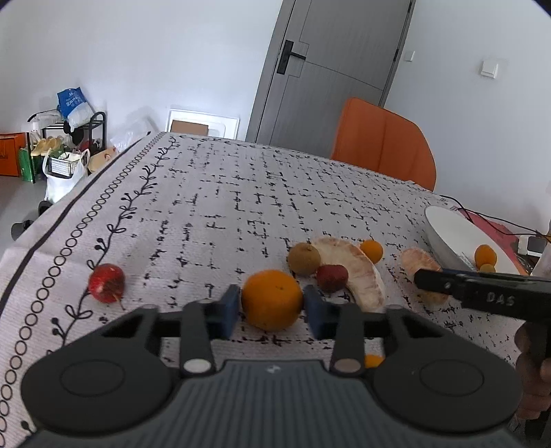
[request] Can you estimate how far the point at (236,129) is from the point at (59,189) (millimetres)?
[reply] 1203 mm
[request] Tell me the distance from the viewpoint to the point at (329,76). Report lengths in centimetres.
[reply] 145 cm
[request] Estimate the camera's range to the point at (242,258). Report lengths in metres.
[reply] 0.21 m
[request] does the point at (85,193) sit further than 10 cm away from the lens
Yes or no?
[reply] Yes
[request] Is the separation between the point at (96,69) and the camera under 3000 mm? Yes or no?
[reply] Yes
